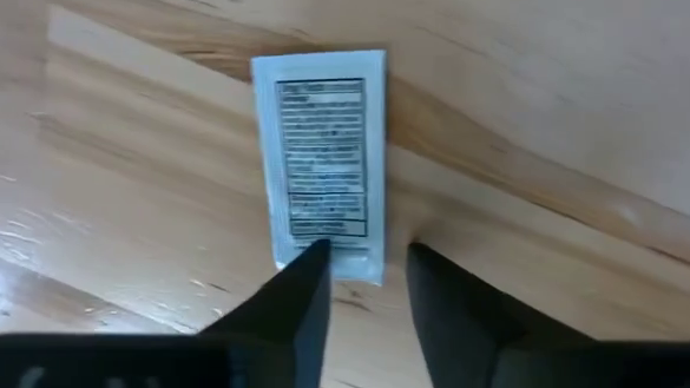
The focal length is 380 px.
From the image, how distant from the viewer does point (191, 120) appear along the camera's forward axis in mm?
90

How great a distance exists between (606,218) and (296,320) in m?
0.073

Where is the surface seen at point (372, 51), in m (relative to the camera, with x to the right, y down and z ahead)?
(0.006, -0.030, 0.080)

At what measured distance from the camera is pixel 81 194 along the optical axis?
10.3cm

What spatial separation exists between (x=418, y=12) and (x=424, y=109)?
0.019 metres

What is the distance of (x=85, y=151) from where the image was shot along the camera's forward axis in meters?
0.099

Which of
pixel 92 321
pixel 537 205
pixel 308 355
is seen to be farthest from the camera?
pixel 92 321

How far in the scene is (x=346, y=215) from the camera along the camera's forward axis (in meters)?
0.093

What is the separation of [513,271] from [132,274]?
104 millimetres

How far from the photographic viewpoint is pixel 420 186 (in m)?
0.088

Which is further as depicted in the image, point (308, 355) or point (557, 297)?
point (557, 297)

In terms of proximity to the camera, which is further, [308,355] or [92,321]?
[92,321]

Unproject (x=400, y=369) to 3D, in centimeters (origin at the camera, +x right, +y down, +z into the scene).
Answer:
(1.5, 4.9, 10.6)

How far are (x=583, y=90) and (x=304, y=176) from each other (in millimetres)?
62

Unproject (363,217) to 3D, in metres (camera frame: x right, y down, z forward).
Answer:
(0.005, 0.006, 0.093)

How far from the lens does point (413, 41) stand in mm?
79

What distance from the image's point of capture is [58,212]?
0.107 m

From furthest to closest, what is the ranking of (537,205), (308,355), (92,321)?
(92,321)
(537,205)
(308,355)

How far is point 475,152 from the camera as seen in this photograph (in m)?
0.085

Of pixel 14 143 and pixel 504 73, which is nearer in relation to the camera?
pixel 504 73

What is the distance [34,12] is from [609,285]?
15.2cm

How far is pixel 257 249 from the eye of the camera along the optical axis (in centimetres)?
9.9

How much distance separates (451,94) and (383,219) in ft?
0.106
